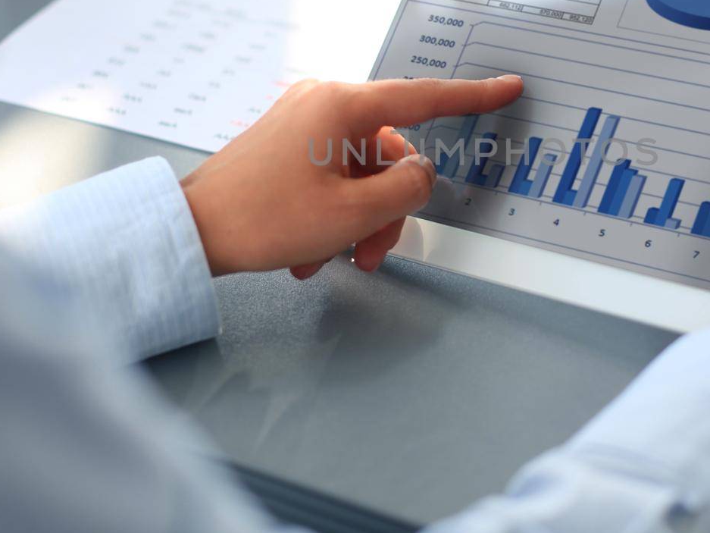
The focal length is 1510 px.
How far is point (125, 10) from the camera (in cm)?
79.8
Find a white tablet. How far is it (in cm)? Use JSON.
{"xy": [623, 73], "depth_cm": 63.6}
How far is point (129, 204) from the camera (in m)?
0.60
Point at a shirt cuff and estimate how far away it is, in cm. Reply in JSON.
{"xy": [120, 255], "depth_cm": 59.3}
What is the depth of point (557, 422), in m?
0.57
